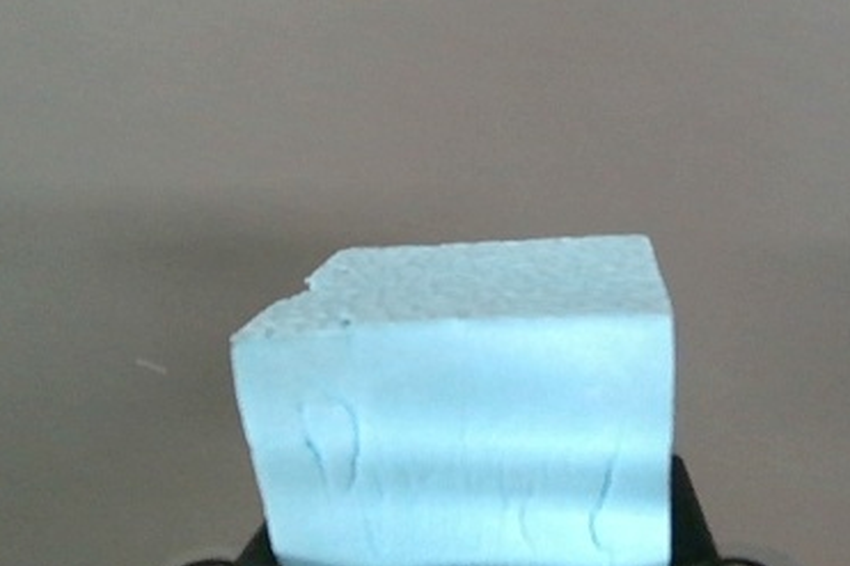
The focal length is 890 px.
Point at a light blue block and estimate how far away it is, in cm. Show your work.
Position in the image: (454, 406)
Endpoints: (266, 508), (668, 486)
Size in the image = sqrt((668 - 266)^2 + (508 - 486)^2) = 403 px
Physical size: about 5.3 cm
Distance = focal length * physical size / size in the image = 890 * 5.3 / 403 = 11.7 cm
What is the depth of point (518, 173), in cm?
38.7
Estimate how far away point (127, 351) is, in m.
0.41
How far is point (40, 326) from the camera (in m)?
0.41
